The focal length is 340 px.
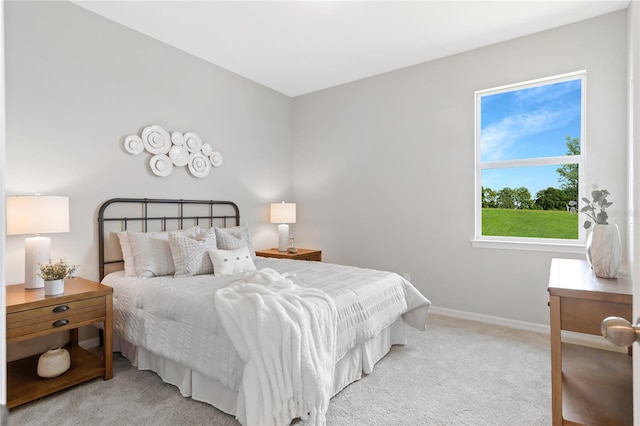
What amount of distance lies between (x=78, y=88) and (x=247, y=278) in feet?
7.04

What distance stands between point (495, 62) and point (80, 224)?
4.12m

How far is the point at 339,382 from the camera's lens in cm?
218

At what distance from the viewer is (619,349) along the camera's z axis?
8.91ft

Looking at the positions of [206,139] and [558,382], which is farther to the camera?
[206,139]

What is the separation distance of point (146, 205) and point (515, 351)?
3507 mm

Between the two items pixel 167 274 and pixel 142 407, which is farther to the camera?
pixel 167 274

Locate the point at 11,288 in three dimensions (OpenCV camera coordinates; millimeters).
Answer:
(-2091, 512, 2330)

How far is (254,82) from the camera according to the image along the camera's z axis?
14.4 ft

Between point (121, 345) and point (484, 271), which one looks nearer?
point (121, 345)

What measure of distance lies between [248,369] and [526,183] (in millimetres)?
3160

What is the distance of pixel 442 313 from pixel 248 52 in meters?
3.49

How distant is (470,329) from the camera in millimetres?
3311

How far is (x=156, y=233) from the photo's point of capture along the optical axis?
3.07 meters

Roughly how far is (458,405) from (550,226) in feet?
7.06

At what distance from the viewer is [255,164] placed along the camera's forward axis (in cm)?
443

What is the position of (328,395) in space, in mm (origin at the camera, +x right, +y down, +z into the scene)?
(44, 943, 1776)

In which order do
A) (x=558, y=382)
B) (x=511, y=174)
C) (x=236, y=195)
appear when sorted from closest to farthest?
(x=558, y=382)
(x=511, y=174)
(x=236, y=195)

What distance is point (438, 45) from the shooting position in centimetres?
347

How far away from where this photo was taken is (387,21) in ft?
9.95

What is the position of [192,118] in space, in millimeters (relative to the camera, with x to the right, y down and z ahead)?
(-1359, -1008, 3666)

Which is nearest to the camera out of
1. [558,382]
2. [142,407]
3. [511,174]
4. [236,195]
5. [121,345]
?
[558,382]

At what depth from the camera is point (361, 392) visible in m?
2.19
